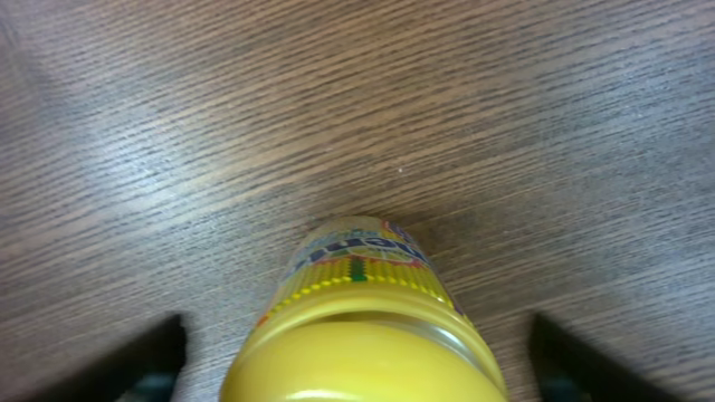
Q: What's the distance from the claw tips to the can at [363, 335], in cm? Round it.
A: 4
